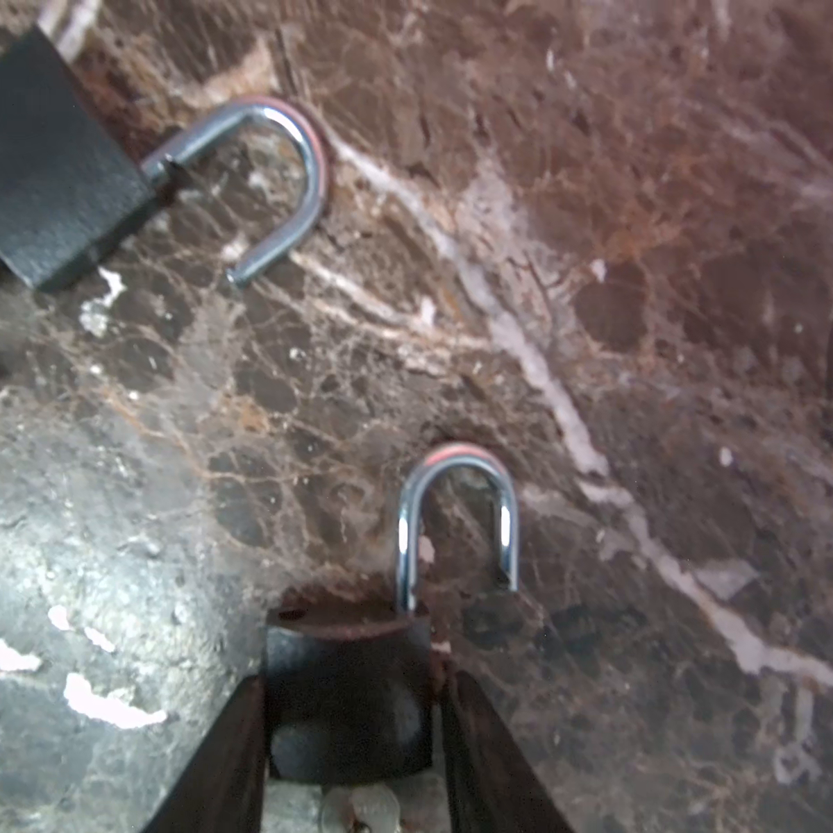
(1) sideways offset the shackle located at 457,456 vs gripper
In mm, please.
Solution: right by 22
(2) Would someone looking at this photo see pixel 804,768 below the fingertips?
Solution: yes
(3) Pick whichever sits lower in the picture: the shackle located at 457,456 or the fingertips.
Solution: the fingertips
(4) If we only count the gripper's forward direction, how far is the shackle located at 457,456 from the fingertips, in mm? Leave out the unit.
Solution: 20
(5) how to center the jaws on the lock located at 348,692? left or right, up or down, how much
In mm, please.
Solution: right by 0, up by 9
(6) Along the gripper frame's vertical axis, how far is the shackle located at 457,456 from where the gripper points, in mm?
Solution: up by 41
